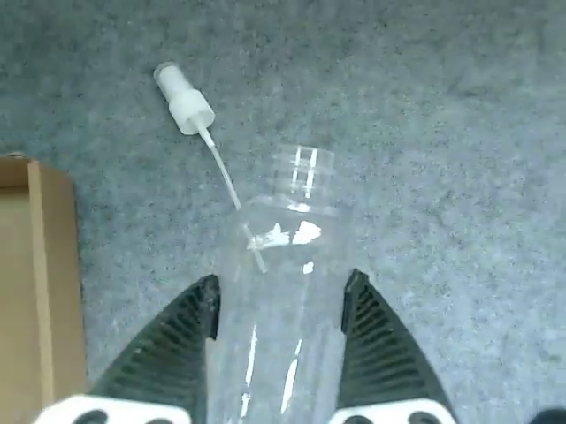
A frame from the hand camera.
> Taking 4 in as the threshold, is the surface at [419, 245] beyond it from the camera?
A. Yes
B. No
A.
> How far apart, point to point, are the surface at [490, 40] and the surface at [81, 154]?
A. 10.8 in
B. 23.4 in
A.
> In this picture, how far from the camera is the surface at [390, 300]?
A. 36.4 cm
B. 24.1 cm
B.
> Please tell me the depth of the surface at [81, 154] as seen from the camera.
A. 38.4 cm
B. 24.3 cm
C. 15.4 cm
B.
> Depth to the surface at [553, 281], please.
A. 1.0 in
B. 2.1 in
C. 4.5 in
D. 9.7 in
D.
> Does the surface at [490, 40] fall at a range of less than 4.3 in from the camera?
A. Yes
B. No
B.
